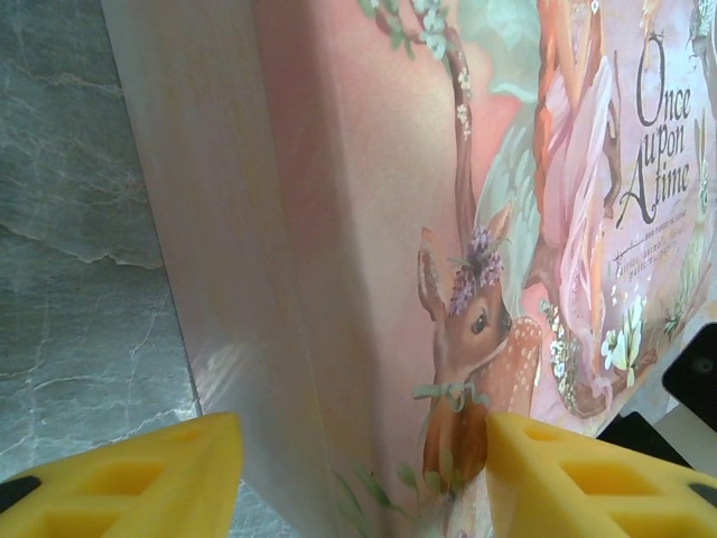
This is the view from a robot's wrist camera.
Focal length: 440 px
> How far does the surface at x=177, y=96 lie from the point of view of this shot?
Roughly 91 millimetres.
> Could you estimate how far the surface at x=476, y=493 is from the camera?
Maybe 94 millimetres.
> how much farther is the surface at x=636, y=24 compared to the surface at x=47, y=241
Looks like 20 millimetres.
> Camera distance of the surface at x=491, y=198?
I'd estimate 85 millimetres.
